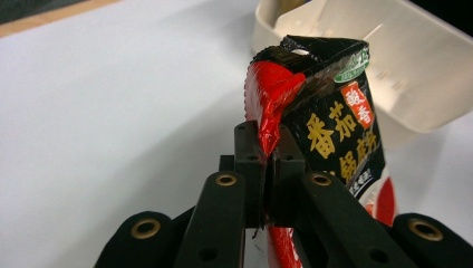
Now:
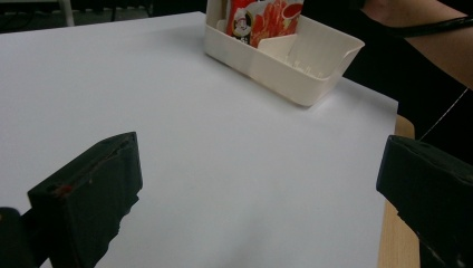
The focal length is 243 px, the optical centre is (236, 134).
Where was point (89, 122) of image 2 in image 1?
[111, 205]
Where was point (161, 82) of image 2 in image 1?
[197, 114]
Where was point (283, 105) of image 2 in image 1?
hidden
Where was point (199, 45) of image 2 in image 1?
[245, 32]
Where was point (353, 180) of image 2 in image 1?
out of view
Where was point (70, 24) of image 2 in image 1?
out of view
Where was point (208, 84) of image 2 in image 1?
hidden
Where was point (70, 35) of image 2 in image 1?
[83, 30]
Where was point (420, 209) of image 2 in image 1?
on the gripper
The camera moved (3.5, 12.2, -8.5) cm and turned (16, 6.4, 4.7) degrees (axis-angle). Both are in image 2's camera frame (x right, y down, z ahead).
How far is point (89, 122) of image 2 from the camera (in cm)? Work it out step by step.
Same point in image 1: (111, 205)
Lens distortion: small
With the camera's turn undone = (111, 205) rotated by (-16, -6.4, -4.7) degrees = (63, 311)
Parallax in y = 311 - 122 = 189 px
Pixels from centre = 311 - 134 = 177 px
Depth = (focal length × move down - pixels from centre × move ahead) / parallax = (243 × 12.2 - 177 × (-8.5)) / 189 = (2964.6 - (-1504.5)) / 189 = 4469.1 / 189 = 23.6 cm
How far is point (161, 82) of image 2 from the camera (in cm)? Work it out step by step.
Same point in image 1: (197, 114)
Lens distortion: small
With the camera's turn undone = (197, 114) rotated by (-16, -6.4, -4.7) degrees = (169, 188)
Parallax in y = 188 - 82 = 106 px
Pixels from centre = 188 - 134 = 54 px
Depth = (focal length × move down - pixels from centre × move ahead) / parallax = (243 × 12.2 - 54 × (-8.5)) / 106 = (2964.6 - (-459)) / 106 = 3423.6 / 106 = 32.3 cm
